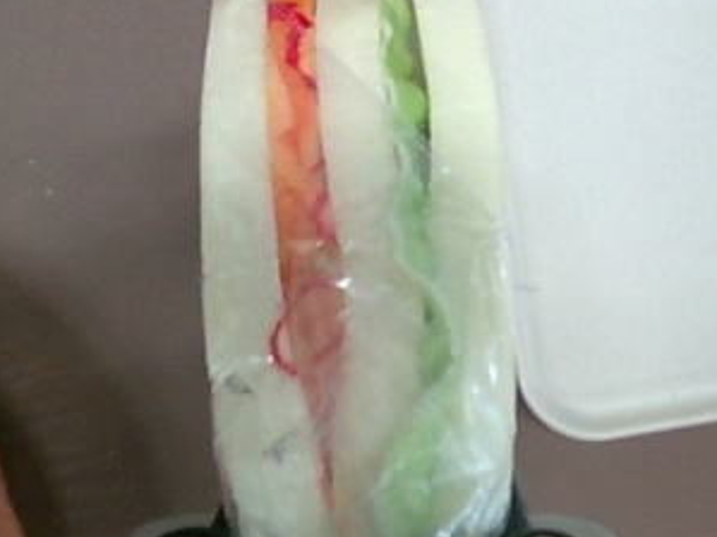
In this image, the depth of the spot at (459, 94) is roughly 15.2 cm.
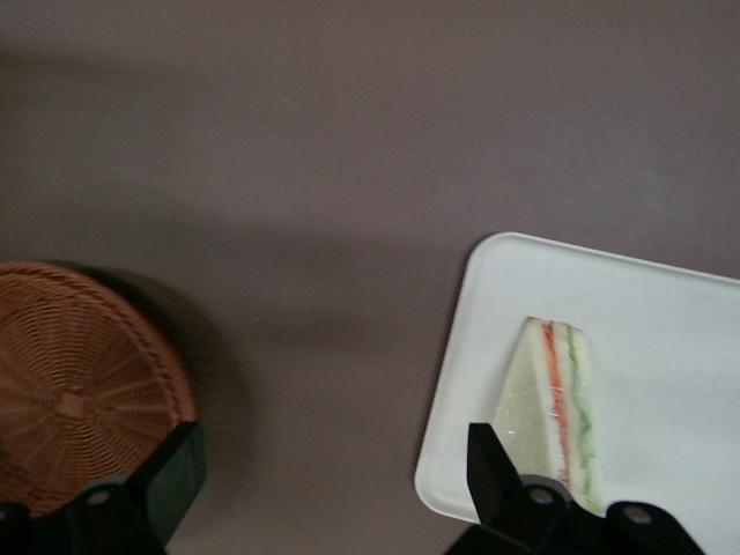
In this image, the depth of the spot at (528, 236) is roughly 36.9 cm.
